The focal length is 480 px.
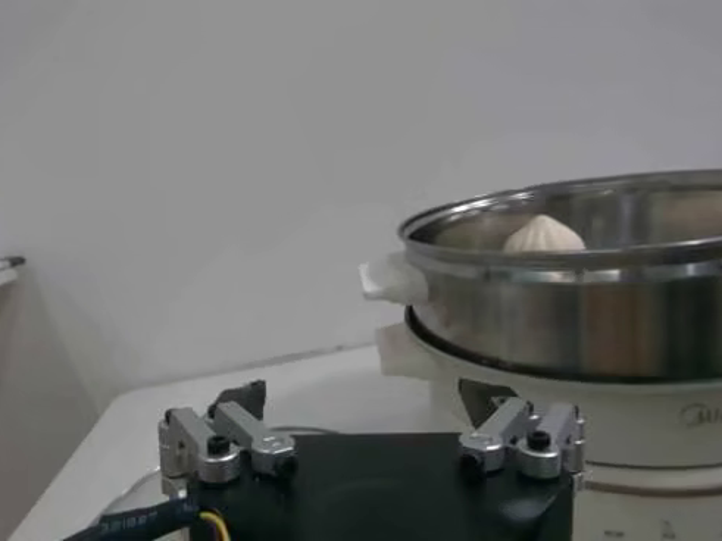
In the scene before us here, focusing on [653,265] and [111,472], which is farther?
[111,472]

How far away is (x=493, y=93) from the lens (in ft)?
2.203

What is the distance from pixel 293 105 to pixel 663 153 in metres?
0.542

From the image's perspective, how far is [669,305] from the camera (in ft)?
0.802

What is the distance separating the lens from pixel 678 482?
0.897 ft

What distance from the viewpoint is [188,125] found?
0.628 meters

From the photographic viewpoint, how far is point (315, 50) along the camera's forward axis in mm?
628

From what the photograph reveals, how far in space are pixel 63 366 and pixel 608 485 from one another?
700 millimetres

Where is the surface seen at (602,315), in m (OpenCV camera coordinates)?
(0.124, 0.023, 0.255)

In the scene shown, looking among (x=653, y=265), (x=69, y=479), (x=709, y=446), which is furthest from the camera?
(x=69, y=479)

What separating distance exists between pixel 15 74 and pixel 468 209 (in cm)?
58.2

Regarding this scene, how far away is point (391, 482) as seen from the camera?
0.149m

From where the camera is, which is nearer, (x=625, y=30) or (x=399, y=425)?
(x=399, y=425)

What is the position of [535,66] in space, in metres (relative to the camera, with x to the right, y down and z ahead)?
(0.238, -0.278, 0.670)

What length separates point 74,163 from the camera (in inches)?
24.38

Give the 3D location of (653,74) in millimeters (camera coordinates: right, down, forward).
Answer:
(409, -275, 693)

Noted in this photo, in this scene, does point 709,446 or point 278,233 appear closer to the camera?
point 709,446

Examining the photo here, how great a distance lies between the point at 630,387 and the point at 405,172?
475mm

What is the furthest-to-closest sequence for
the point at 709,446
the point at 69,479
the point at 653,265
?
the point at 69,479 > the point at 709,446 > the point at 653,265

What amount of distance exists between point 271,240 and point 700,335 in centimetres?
52.8

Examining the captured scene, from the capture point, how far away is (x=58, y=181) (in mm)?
621

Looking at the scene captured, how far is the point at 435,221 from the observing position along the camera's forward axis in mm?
457

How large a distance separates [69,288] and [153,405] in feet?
0.668
